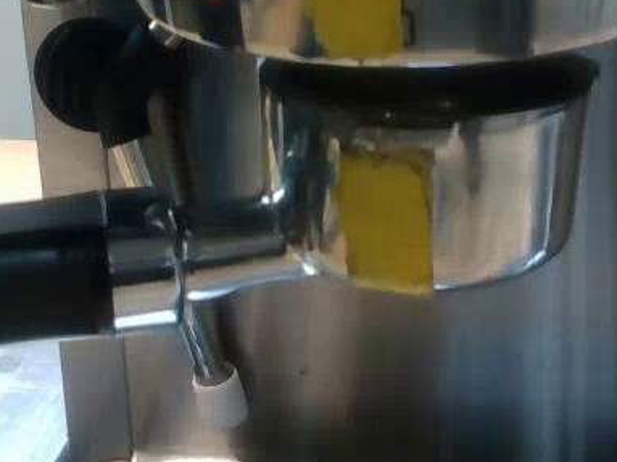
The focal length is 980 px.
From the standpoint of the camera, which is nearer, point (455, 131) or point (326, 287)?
point (455, 131)

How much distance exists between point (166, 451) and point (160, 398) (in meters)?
0.017

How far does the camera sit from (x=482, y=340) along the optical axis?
0.842ft

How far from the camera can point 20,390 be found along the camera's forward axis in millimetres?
329

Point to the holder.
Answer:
(459, 197)

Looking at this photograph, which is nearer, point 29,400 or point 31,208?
point 31,208

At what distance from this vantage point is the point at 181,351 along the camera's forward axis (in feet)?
0.915

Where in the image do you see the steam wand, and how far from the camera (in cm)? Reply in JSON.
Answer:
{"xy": [211, 382], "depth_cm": 26.7}

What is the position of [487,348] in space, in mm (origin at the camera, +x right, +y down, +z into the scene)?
(47, 31, 258)

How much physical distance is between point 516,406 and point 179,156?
0.111m

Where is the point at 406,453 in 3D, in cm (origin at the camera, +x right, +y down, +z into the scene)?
(2.8, 6.3, 27.8)

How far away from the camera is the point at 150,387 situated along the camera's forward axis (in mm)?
287

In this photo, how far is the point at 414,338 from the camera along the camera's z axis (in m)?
0.260

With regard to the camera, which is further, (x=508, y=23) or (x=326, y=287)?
(x=326, y=287)

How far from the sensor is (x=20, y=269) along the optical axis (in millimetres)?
174

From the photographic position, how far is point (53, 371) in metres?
0.339

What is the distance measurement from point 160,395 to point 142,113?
9.1cm

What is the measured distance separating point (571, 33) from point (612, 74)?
0.097 metres

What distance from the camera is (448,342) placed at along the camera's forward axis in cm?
25.9
